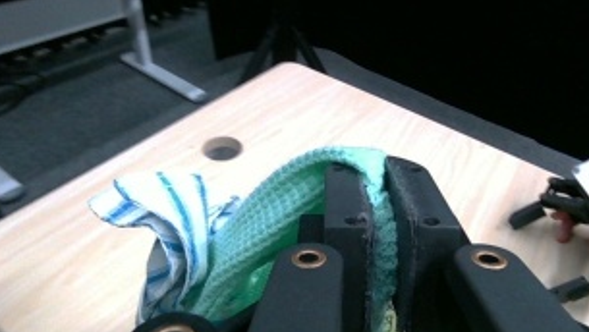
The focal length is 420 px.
What's the range from the camera to the spot at 292,83?
1. 678 millimeters
2. 168 millimeters
3. 84 millimeters
4. 338 millimeters
Answer:
1. 678 millimeters
Determine whether the spot at 29,0 or the spot at 279,93 is closer to the camera.
1. the spot at 279,93
2. the spot at 29,0
Answer:
1. the spot at 279,93
Tell me if the spot at 429,329 is beyond 40 millimeters from the camera.
1. Yes
2. No
Answer:
1. Yes
Along the viewing direction, how far away is the spot at 196,31?
1. 2229 millimeters
2. 472 millimeters
3. 1026 millimeters
4. 4845 millimeters
Answer:
1. 2229 millimeters
Report the depth value at the spot at 319,317.
1. 27 millimeters
2. 12 millimeters
3. 58 millimeters
4. 6 millimeters
Answer:
3. 58 millimeters
Guess how far the spot at 296,49 is from the lens.
1. 1737 millimeters
2. 1121 millimeters
Answer:
1. 1737 millimeters
